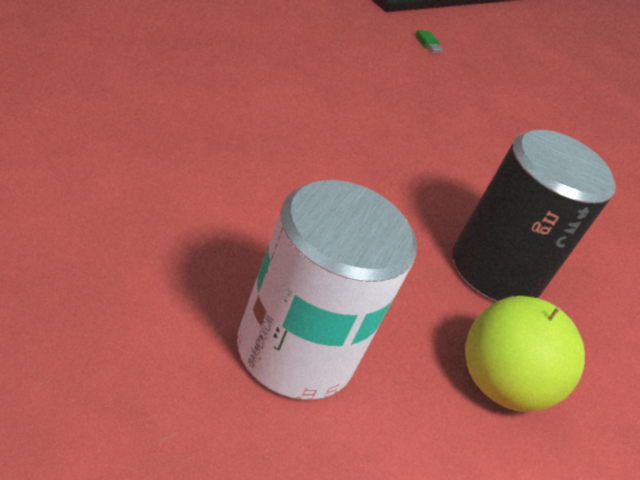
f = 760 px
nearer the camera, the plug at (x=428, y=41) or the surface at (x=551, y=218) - the surface at (x=551, y=218)
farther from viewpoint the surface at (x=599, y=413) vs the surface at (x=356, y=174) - the surface at (x=356, y=174)
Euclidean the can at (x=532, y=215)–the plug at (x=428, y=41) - 0.377 metres
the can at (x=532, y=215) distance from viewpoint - 0.495 metres
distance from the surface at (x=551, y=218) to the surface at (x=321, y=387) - 0.190 metres
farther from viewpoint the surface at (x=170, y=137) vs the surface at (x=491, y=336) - the surface at (x=170, y=137)
